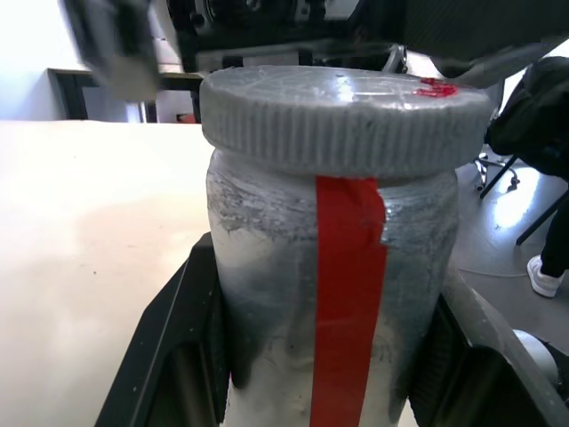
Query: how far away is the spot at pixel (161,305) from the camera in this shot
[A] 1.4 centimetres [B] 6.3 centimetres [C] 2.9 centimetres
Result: B
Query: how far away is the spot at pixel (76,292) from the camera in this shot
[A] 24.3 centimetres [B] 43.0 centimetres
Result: A
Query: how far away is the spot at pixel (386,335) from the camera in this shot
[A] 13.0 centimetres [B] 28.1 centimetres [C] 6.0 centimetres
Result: C
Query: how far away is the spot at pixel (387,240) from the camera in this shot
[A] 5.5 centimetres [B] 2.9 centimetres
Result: A
